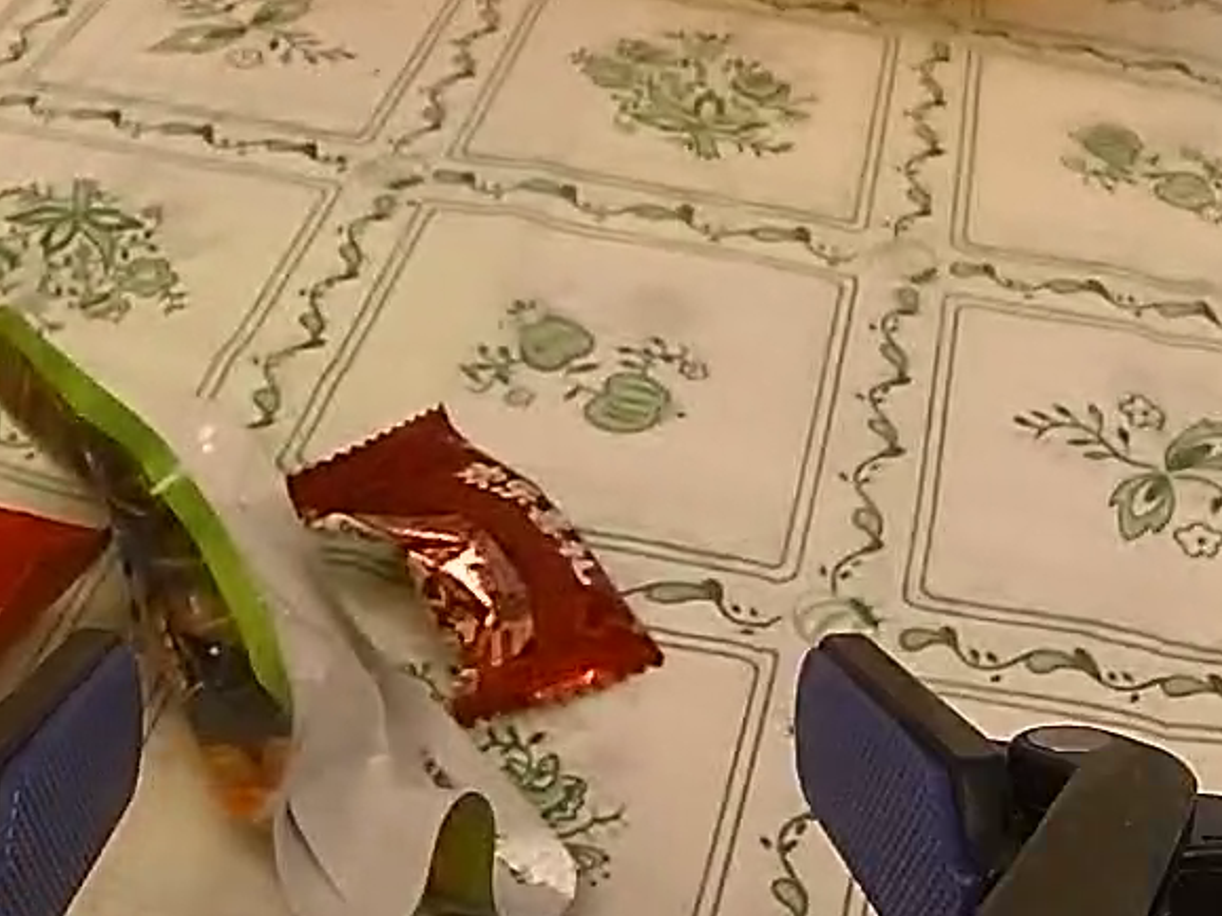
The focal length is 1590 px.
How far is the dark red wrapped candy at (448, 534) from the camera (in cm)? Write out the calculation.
Physical span ≈ 4.8 cm
Edges: (371, 438), (579, 696)
Apparent span = √((579 - 371)² + (696 - 438)²) = 331 px
Depth = focal length × physical span / apparent span = 1590 × 4.8 / 331 = 23.1 cm
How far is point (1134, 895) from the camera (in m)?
0.073
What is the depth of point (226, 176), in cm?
31.3
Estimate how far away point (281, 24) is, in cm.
35.7
